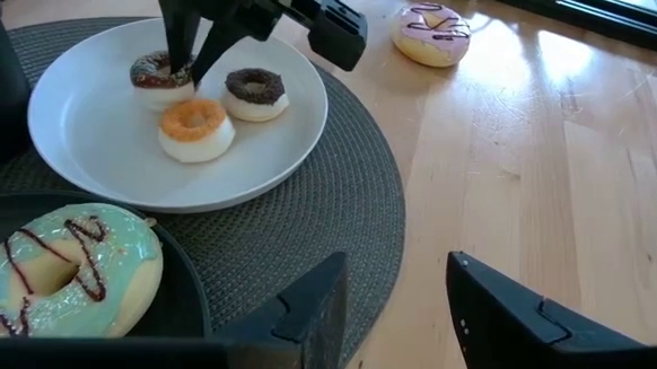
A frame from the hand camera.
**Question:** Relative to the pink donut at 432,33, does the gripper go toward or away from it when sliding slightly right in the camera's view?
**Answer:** toward

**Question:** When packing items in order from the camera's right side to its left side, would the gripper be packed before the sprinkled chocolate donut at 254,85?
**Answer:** yes

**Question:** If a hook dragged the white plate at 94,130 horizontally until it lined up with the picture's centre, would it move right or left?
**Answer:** right

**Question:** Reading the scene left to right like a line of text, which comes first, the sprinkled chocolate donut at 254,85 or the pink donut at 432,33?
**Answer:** the sprinkled chocolate donut

